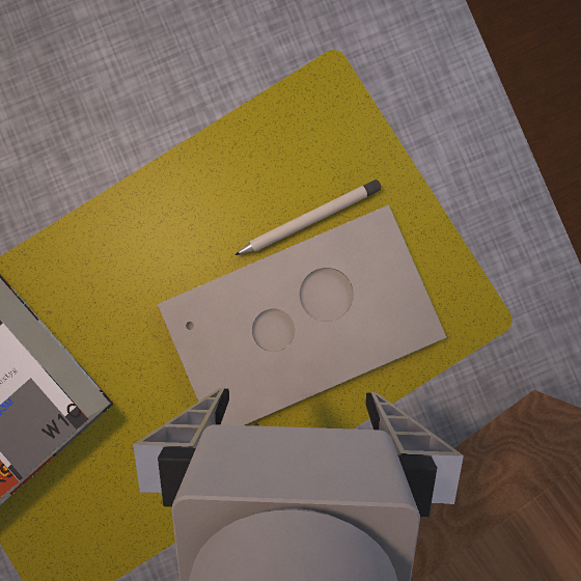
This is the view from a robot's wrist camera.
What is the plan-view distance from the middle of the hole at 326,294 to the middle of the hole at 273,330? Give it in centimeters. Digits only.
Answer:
5.0
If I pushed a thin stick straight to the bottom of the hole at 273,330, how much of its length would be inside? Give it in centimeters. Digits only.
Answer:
0.4
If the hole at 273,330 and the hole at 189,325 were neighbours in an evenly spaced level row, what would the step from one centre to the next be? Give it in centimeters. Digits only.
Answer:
6.5
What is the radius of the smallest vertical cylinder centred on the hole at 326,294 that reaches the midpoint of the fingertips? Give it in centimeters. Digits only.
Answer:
5.6
